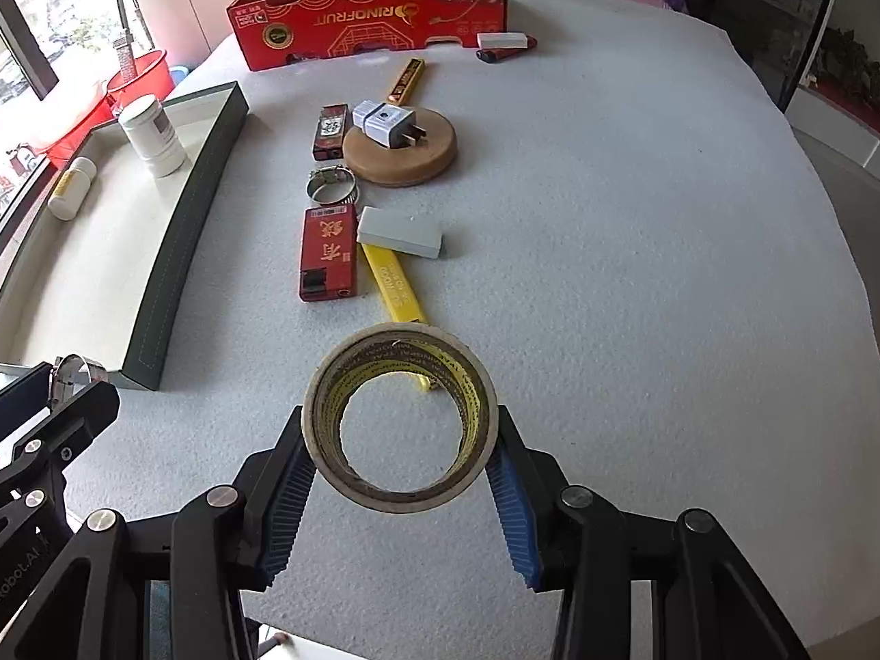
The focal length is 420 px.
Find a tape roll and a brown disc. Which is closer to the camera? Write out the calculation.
Tape roll: at (387, 348), depth ≈ 11.0 cm
Brown disc: at (409, 166), depth ≈ 27.3 cm
Comparison: 11.0 < 27.3
Closer to the camera: tape roll
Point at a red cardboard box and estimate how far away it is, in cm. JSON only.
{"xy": [292, 18], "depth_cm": 35.0}
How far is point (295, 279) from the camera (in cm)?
25.8
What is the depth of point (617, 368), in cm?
20.8
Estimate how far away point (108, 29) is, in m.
1.123
